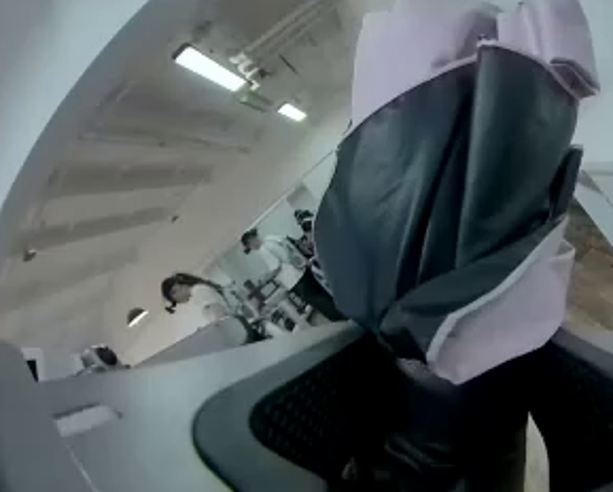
closer one (the folded umbrella at pixel 459,194, the spot at pixel 164,102) = the folded umbrella at pixel 459,194
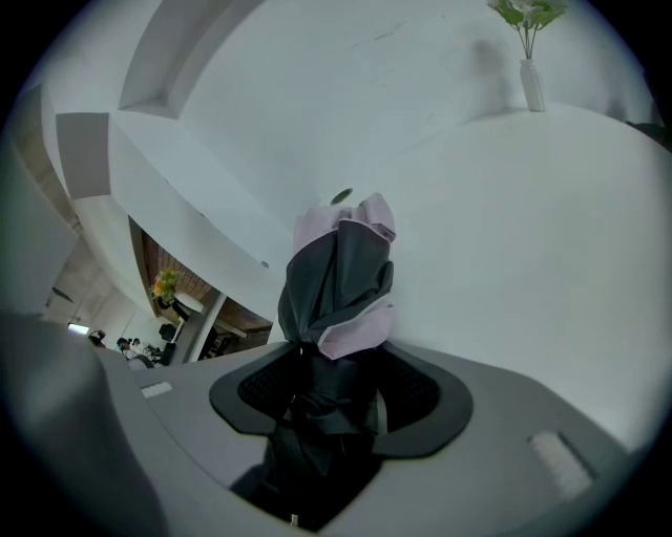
closer one (the folded black-and-pink umbrella at pixel 341,276, the spot at pixel 268,190) = the folded black-and-pink umbrella at pixel 341,276
